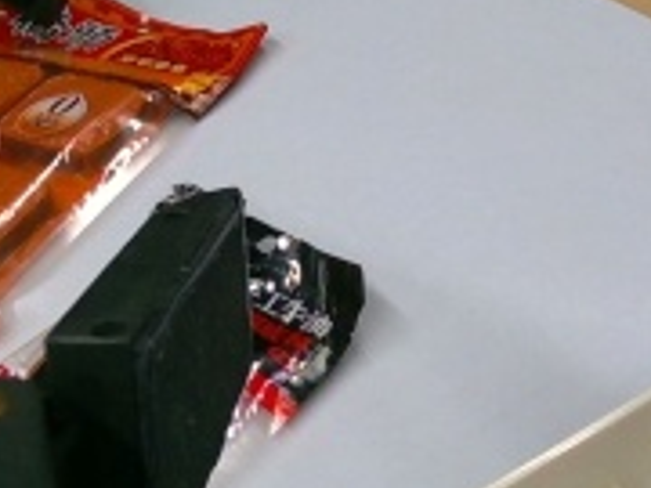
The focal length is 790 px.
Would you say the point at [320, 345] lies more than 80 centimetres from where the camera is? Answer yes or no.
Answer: no
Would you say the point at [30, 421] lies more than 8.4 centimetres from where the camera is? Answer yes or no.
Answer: no
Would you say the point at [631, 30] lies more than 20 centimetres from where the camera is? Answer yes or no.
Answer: yes
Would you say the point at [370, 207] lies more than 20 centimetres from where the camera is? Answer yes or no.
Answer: yes
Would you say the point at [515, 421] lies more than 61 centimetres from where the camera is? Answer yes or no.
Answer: no
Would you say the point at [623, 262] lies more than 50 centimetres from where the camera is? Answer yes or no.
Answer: no
